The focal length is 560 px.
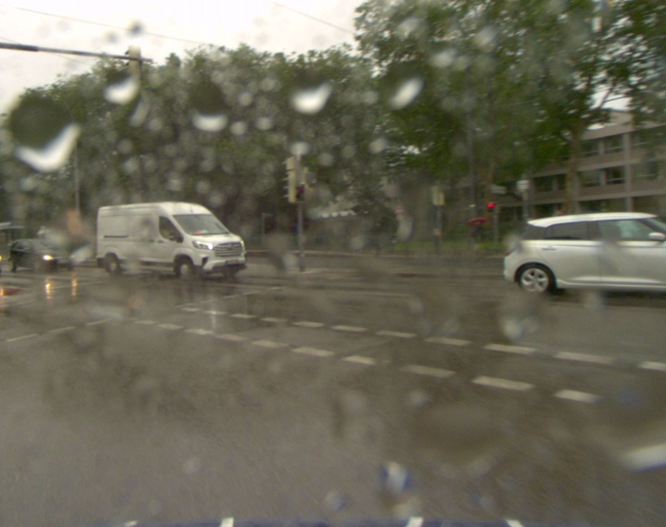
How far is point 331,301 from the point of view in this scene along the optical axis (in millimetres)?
12199

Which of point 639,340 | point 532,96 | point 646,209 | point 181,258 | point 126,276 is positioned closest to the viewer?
point 639,340

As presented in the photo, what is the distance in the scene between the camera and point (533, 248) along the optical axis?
11268 millimetres

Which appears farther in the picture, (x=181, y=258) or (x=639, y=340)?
(x=181, y=258)

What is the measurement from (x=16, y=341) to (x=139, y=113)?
4622 cm

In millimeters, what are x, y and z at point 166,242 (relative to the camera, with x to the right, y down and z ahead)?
(-5081, -632, 16195)

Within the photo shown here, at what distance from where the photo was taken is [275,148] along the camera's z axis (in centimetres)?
5029

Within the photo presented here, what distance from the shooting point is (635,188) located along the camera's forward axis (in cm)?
5941

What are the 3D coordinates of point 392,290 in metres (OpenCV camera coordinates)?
(1.26, 0.61, 13.71)

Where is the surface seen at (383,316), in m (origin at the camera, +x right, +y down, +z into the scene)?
(0.79, 0.92, 10.19)

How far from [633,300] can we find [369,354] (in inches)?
210

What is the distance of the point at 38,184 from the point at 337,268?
186 ft

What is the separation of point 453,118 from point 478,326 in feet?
104

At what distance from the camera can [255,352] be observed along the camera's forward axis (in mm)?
7409

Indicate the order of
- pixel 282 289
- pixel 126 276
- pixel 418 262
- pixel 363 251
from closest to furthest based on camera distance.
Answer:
pixel 282 289 → pixel 126 276 → pixel 418 262 → pixel 363 251

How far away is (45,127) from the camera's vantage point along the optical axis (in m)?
64.6

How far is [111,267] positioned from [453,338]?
44.3ft

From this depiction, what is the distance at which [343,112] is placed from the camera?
74.5m

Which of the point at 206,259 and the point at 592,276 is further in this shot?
the point at 206,259

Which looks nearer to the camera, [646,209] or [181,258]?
[181,258]

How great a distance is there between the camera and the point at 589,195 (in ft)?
208

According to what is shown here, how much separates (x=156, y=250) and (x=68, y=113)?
193 ft

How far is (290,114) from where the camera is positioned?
63.0 meters
